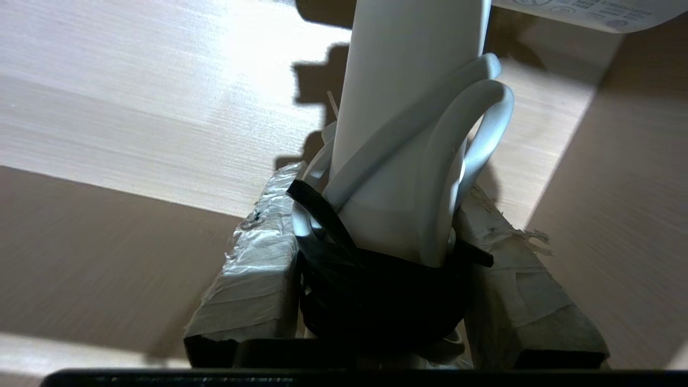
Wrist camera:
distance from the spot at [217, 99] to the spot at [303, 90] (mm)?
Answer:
approx. 51 millimetres
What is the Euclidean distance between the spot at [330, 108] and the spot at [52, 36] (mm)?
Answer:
approx. 153 millimetres
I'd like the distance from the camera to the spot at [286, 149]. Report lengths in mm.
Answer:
approx. 216 millimetres
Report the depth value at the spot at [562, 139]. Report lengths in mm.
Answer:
approx. 230 millimetres
